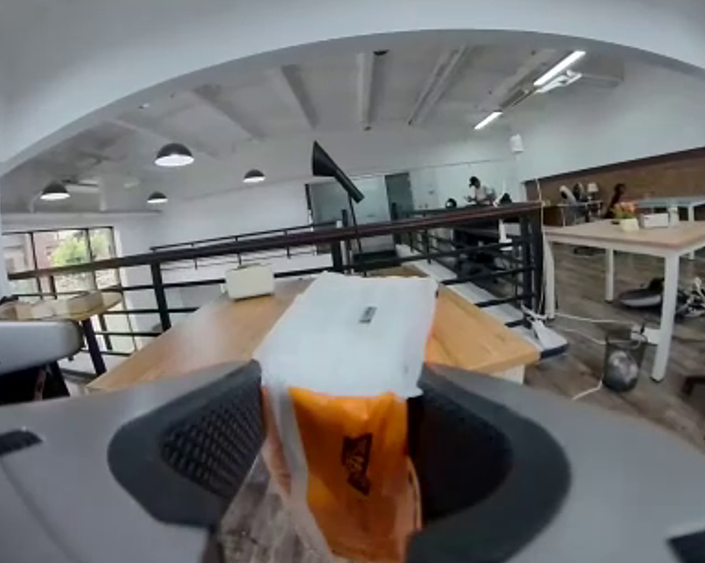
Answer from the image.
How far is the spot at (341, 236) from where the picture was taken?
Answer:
1.6 m
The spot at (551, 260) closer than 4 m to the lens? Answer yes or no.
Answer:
Yes
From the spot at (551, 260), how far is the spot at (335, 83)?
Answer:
4.8 m
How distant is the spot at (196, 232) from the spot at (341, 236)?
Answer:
6.3 m
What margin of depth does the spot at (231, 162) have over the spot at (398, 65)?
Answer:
2.3 m
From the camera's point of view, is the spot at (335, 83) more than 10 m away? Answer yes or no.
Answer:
No
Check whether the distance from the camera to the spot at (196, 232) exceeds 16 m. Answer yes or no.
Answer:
No
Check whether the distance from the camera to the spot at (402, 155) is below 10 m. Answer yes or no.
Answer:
Yes
